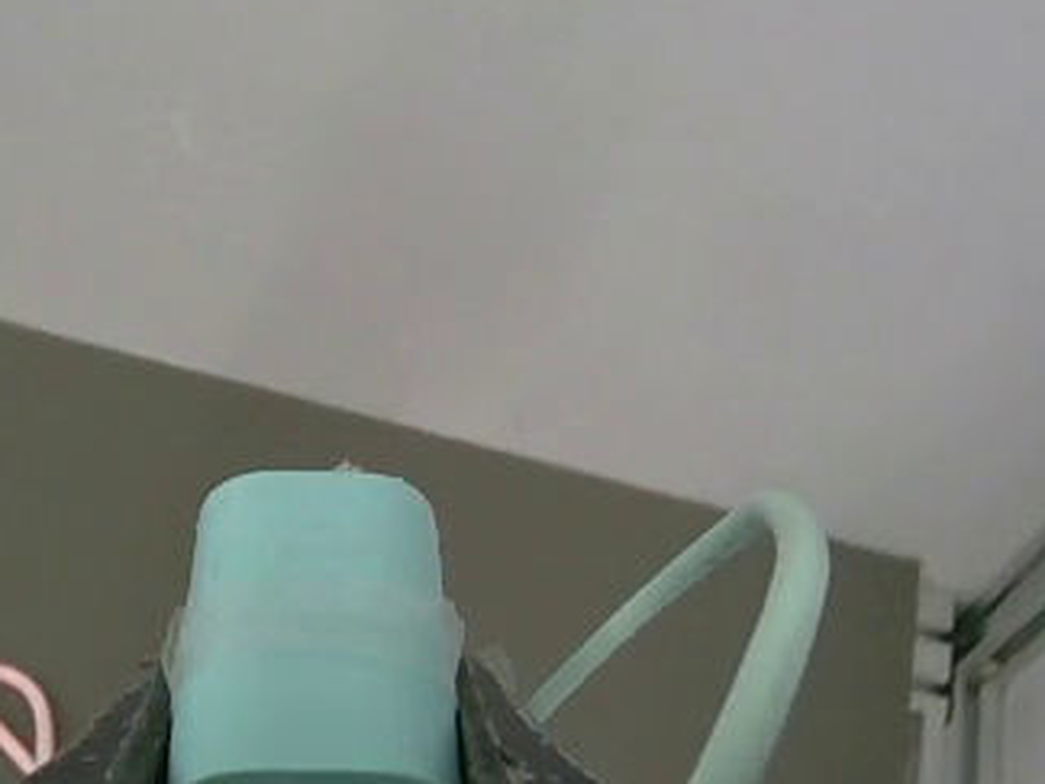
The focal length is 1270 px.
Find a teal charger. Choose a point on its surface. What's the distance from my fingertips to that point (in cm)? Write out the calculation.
Where the fingertips would meet: at (319, 686), depth ≈ 14.9 cm
Teal charger: at (311, 656), depth ≈ 11.8 cm
Ahead = object depth − fingertip depth = 11.8 − 14.9 = -3.1 cm
Right of the fingertips ≈ 0.0 cm
Down from the fingertips ≈ -0.7 cm
Straight-line distance = √(ahead² + right² + down²) = √((-3.1)² + 0.0² + (-0.7)²) = 3.2 cm
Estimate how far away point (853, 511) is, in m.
0.614
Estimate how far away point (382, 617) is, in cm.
12.3
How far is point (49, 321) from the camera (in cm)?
67.8
